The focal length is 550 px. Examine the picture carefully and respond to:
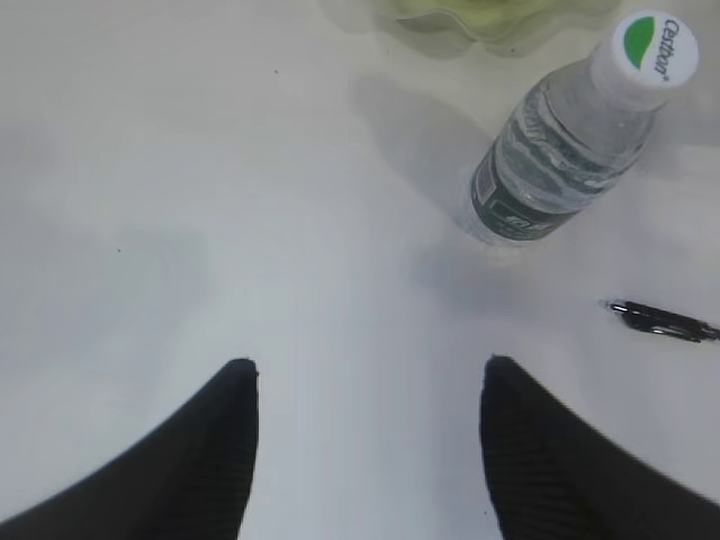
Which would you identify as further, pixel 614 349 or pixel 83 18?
pixel 83 18

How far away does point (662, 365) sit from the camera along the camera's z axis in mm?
345

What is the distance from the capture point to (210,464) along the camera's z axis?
8.8 cm

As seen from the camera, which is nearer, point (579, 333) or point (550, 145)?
point (550, 145)

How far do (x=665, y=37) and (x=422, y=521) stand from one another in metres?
0.267

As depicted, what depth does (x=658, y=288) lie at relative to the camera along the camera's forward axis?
1.170 feet

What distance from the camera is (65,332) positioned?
33.1 cm

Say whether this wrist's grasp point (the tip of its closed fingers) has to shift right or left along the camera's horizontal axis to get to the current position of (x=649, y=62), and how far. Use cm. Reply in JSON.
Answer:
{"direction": "right", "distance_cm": 9.7}

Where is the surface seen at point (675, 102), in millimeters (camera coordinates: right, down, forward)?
(220, -104, 390)

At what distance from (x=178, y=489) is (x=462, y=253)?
298 millimetres

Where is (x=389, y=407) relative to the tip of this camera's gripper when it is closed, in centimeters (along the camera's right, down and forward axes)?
(1.5, 6.1, 20.9)

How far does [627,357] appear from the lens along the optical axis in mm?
345

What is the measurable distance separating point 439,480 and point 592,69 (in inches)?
9.19

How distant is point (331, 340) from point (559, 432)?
258 mm

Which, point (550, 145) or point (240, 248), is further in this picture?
point (240, 248)

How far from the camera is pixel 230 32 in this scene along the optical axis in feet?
1.271

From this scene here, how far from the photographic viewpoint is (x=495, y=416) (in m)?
0.108

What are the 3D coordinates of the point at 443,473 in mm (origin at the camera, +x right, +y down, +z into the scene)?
(48, 128, 322)

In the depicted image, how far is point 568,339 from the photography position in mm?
346

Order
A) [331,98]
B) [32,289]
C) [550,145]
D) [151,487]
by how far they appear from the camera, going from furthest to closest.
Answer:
[331,98] > [32,289] > [550,145] > [151,487]

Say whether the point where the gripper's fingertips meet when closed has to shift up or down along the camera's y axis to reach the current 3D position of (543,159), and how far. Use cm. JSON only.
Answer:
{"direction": "up", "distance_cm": 7.3}

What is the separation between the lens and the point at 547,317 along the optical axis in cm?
34.8

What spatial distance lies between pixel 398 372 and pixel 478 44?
236 mm

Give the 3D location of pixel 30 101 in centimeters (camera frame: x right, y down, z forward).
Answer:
(-21.6, -9.9, 36.7)

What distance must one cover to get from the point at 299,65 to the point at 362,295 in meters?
0.166

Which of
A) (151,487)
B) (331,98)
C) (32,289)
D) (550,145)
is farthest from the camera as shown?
(331,98)

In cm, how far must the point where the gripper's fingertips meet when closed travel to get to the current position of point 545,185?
17.3
